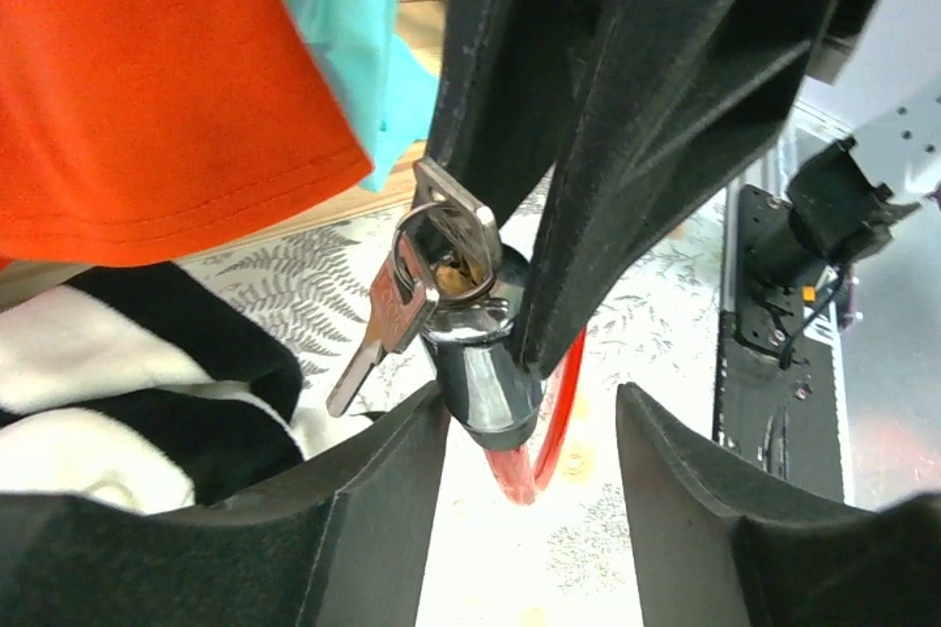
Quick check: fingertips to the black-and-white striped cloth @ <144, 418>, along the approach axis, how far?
4 cm
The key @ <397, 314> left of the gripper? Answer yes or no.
yes
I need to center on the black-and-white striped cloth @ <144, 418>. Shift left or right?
left
